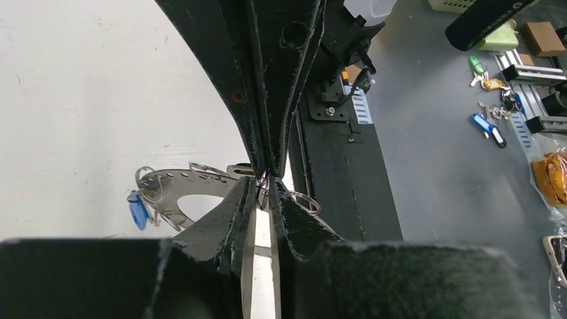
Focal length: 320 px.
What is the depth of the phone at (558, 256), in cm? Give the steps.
Real span ≈ 6.9 cm
Edge pixels: (558, 235), (558, 278)
Span in pixels = 278 - 235 = 43 px
Distance = focal length × real span / span in pixels = 320 × 6.9 / 43 = 51.3 cm
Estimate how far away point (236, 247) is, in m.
0.072
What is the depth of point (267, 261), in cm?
39.6
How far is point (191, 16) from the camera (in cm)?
9.4
